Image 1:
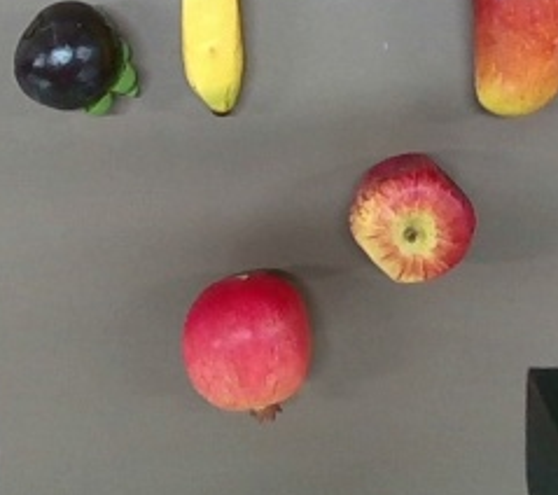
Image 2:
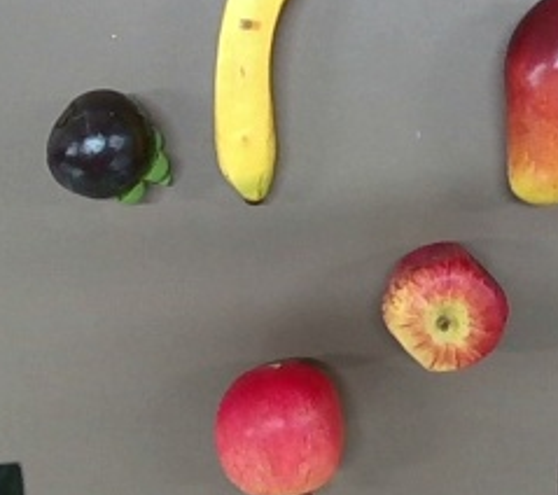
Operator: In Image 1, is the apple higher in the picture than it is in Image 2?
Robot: yes
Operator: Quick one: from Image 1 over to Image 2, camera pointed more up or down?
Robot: up
